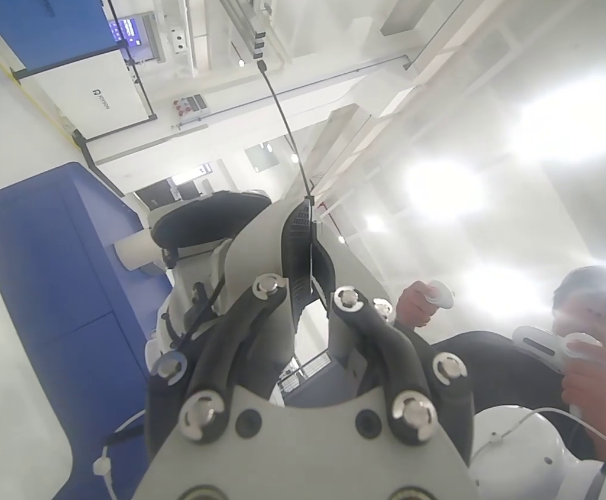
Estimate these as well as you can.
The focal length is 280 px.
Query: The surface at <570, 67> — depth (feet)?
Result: The depth is 15.1 feet.
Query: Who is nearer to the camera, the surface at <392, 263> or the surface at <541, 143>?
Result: Closer: the surface at <541, 143>
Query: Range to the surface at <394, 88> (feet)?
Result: Looks like 17.8 feet.
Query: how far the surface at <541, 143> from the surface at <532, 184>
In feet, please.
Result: Just about 3.0 feet.
